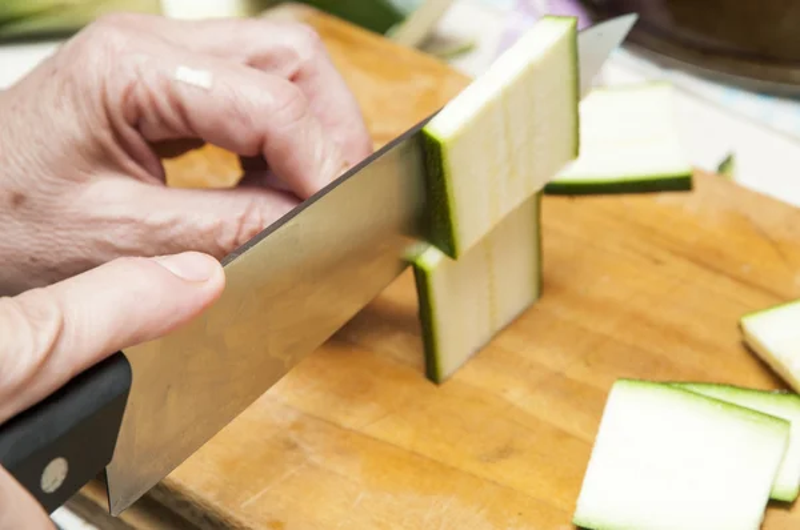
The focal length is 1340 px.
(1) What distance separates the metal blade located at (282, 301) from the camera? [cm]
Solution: 31.5 centimeters
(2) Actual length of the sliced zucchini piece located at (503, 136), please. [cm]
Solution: 6.6 centimeters
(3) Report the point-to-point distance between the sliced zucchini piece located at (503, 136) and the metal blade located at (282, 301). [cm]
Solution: 7.0 centimeters
